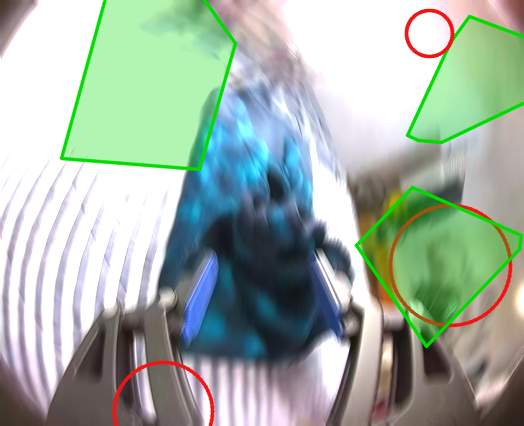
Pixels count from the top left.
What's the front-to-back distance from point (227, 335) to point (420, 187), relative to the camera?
It's 157 centimetres deeper.
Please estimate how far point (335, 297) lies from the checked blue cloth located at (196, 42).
I'd say 70 centimetres.
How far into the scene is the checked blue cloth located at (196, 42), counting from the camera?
It's 44 centimetres away.
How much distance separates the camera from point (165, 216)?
Depth: 22 centimetres.
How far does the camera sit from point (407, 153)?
189 centimetres, roughly.
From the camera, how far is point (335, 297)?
Its depth is about 8 centimetres.
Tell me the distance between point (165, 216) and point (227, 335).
It comes to 15 centimetres.
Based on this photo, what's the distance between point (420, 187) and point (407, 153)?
About 43 centimetres.
